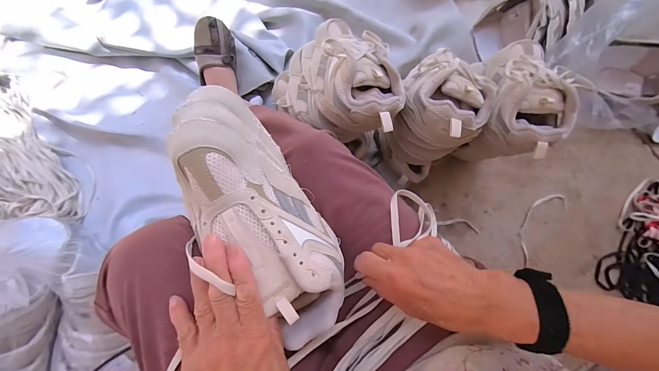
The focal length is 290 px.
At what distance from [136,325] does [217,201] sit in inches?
5.26

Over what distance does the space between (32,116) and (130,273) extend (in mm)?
680

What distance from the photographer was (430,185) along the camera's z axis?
0.724 m

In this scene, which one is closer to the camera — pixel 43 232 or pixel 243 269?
pixel 243 269

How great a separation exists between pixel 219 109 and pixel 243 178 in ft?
0.260

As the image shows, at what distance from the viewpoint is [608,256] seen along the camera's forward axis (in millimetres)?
738

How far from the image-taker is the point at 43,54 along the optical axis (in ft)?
2.315

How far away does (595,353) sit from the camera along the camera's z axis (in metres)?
0.221

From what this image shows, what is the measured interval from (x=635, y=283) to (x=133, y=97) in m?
1.305

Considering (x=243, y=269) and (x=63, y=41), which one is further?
(x=63, y=41)

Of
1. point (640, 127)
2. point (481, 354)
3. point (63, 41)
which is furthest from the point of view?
point (640, 127)

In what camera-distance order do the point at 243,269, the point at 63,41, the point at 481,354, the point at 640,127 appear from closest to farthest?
the point at 243,269 < the point at 481,354 < the point at 63,41 < the point at 640,127

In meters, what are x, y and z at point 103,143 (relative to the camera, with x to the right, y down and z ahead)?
(-0.526, -0.099, 0.683)

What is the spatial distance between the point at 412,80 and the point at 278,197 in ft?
1.188

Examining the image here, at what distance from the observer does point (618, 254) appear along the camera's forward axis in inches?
29.00

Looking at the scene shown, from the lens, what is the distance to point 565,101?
463 millimetres

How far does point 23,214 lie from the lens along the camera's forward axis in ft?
1.961

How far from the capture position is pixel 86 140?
678mm

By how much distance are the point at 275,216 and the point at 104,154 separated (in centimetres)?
63.7

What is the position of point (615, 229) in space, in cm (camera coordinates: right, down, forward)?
(73.1, 11.2, 75.0)

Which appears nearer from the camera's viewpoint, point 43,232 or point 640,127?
point 43,232

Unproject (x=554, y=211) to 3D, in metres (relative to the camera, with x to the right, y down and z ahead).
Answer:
(0.566, 0.066, 0.738)

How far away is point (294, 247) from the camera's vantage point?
26.5 cm
